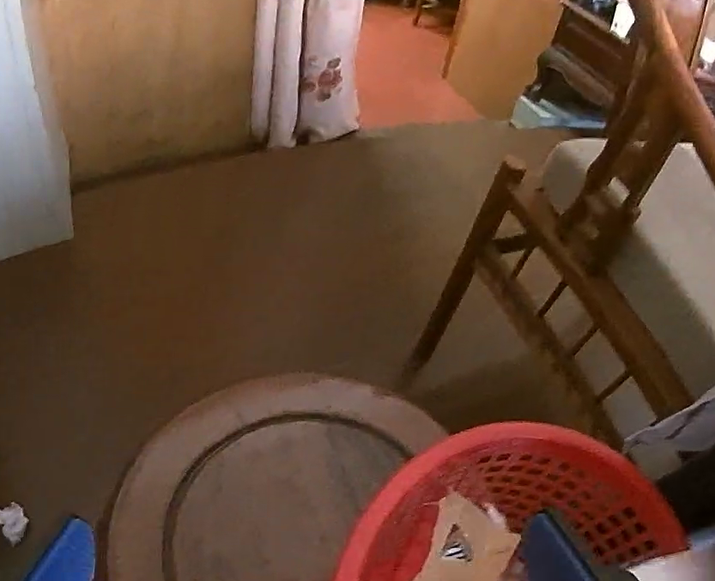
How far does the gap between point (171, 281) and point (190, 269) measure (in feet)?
0.161

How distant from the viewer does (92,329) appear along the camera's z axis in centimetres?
88.7

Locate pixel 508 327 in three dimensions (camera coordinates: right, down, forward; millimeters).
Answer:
(319, 71, 1083)

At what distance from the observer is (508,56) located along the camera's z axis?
6.167 ft

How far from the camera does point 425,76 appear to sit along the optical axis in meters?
2.176

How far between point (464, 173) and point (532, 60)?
0.710 meters

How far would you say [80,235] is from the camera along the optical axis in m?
1.034

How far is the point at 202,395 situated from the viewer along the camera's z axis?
84.8 cm

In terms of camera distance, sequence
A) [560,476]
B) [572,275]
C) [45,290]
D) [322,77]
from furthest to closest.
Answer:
[322,77] → [45,290] → [572,275] → [560,476]

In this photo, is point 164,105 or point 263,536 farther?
point 164,105

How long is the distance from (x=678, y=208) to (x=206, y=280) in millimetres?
838

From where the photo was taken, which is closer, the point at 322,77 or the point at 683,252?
the point at 683,252

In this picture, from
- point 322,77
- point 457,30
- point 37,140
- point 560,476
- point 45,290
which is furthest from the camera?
point 457,30

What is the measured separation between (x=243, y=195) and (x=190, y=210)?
136mm

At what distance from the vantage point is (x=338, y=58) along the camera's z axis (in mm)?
1389

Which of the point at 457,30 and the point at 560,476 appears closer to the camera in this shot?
the point at 560,476

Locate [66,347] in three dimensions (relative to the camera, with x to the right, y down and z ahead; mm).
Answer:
(-525, 91, 850)

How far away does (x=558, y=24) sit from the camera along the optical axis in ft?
5.274

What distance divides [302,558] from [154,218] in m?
0.935

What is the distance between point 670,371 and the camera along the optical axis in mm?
496

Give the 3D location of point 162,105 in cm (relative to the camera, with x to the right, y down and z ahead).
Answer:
(-50.5, -51.2, 129.1)

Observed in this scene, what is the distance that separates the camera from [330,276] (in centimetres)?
109.6

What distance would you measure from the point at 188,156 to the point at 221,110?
0.170m
